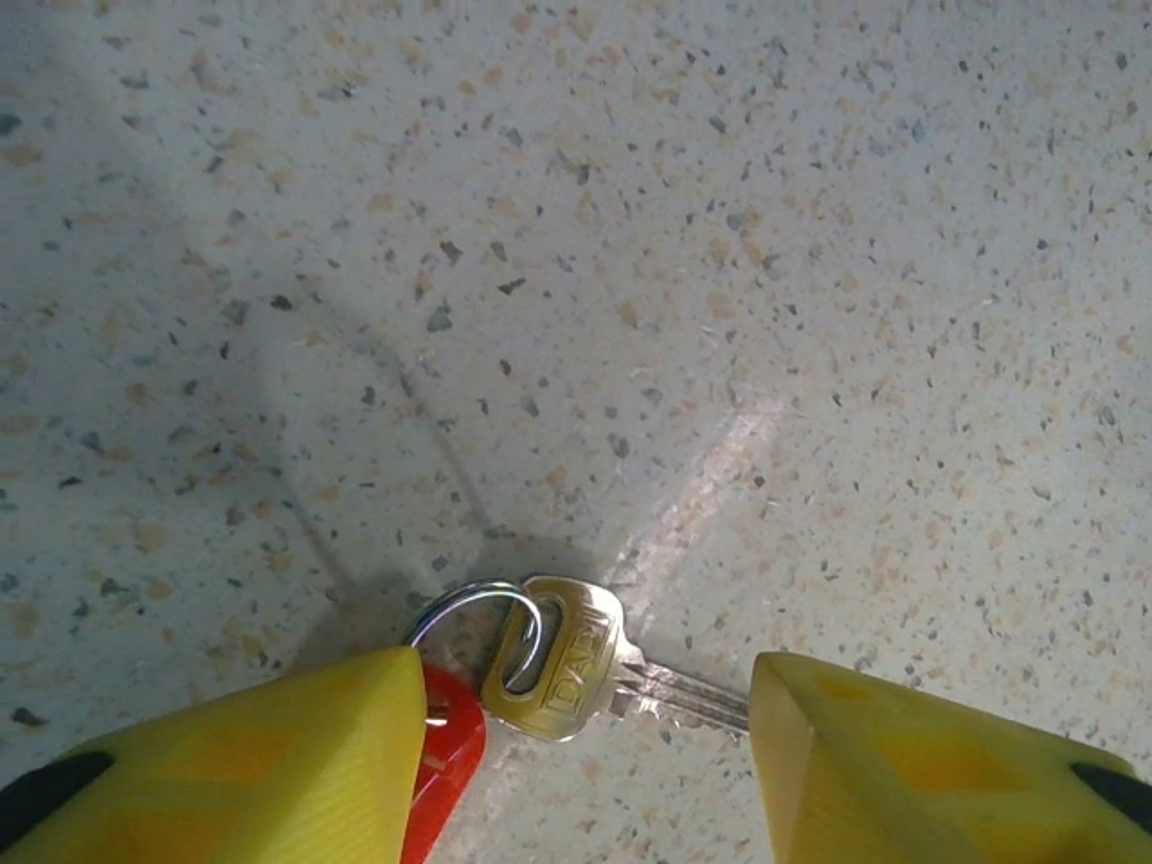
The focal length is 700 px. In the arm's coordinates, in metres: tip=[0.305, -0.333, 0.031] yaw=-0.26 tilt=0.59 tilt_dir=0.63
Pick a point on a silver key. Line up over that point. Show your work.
Silver key: at (558, 657)
Going straight down, the gripper lands at: (546, 651)
Offset right in the picture ≈ 0.001 m
Offset up in the picture ≈ -0.001 m
Picture right, in the arm's axes = (cos(yaw), sin(yaw)) = (cos(-0.26), sin(-0.26)) = (0.966, -0.257)
Picture up, in the arm's axes = (-sin(yaw), cos(yaw)) = (0.257, 0.966)
Move = offset right × picture right + offset up × picture up = 0.001 × (0.966, -0.257) + (-0.001) × (0.257, 0.966) = (0.001, -0.001) m
Target = tip + move = (0.305, -0.333) + (0.001, -0.001) = (0.306, -0.334) m
Length of the move = √(0.001² + (-0.001)²) = 0.001 m
Already lined up (within 0.02 m)? 0.001 < 0.02, so yes
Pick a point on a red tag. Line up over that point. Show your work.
Red tag: at (447, 756)
Going straight down, the gripper lands at: (546, 651)
Offset right in the picture ≈ -0.016 m
Offset up in the picture ≈ -0.013 m
Picture right, in the arm's axes = (cos(yaw), sin(yaw)) = (cos(-0.26), sin(-0.26)) = (0.966, -0.257)
Picture up, in the arm's axes = (-sin(yaw), cos(yaw)) = (0.257, 0.966)
Move = offset right × picture right + offset up × picture up = -0.016 × (0.966, -0.257) + (-0.013) × (0.257, 0.966) = (-0.019, -0.008) m
Target = tip + move = (0.305, -0.333) + (-0.019, -0.008) = (0.286, -0.341) m
Length of the move = √((-0.019)² + (-0.008)²) = 0.021 m
Already lined up (within 0.02 m)? 0.021 ≥ 0.02, so no
